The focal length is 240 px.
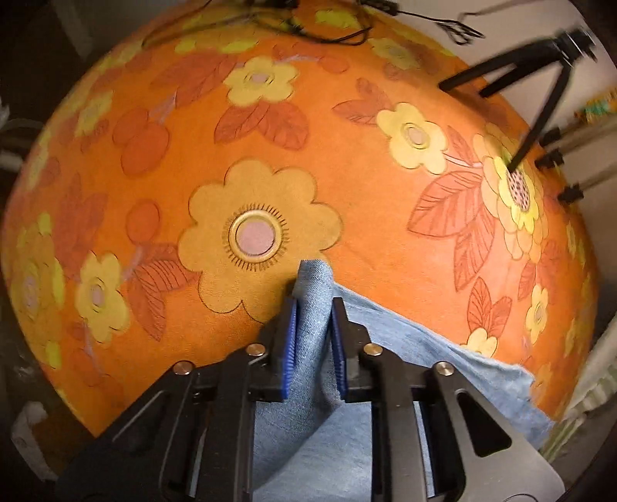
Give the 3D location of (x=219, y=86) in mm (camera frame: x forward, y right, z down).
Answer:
(169, -83, -146)

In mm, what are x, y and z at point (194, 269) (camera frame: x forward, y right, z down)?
(144, -77, 15)

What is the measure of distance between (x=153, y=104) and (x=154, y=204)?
0.363 ft

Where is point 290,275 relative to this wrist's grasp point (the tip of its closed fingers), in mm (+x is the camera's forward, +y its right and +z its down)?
(21, -14, -18)

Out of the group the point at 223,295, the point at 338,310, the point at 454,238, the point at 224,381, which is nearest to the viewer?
the point at 224,381

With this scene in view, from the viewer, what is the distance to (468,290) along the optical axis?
16.8 centimetres

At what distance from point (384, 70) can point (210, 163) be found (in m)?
0.203

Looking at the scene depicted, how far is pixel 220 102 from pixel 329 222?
140mm

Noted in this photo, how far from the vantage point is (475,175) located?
18.9 cm

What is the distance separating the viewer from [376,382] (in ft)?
0.216

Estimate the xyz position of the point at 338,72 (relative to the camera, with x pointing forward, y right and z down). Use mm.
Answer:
(185, 27, -168)

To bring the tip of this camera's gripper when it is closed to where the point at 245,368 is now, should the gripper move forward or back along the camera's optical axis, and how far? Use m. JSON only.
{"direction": "back", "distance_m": 0.061}

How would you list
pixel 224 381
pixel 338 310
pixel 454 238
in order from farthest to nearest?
pixel 454 238 > pixel 338 310 > pixel 224 381

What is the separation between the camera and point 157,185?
0.487 ft

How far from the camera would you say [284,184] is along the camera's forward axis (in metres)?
0.161

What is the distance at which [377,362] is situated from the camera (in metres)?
0.071

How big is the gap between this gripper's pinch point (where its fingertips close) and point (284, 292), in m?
0.026

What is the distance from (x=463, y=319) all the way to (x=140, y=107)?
0.353m

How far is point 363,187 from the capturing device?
0.549ft

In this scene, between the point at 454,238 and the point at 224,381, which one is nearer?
the point at 224,381

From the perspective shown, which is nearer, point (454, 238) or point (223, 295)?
point (223, 295)

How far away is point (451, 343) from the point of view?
0.148m

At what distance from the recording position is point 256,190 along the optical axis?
0.158 m

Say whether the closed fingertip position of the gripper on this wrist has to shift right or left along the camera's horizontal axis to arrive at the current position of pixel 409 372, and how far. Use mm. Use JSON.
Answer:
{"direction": "right", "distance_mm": 34}

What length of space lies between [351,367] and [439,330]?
0.398 ft

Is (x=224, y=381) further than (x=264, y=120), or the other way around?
(x=264, y=120)

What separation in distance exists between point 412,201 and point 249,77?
18.2 centimetres
